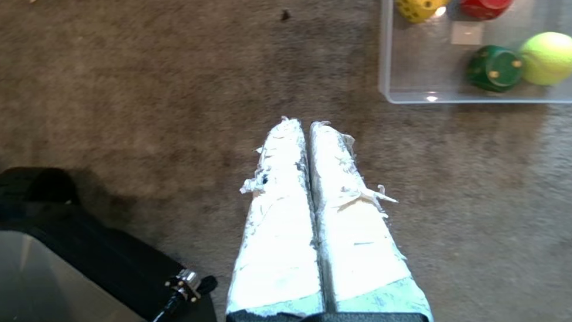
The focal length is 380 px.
Could you tell me how far apart point (193, 88) and point (54, 233) really are in cm?
Answer:
28.5 centimetres.
Is point (39, 75) out past 80 centimetres from the camera?
Answer:
No.
How far is point (226, 257) away from point (462, 118) in cm?
Answer:
41.3 centimetres.
How far away from the viewer does point (467, 107) sit in cm?
Answer:
55.6 centimetres.
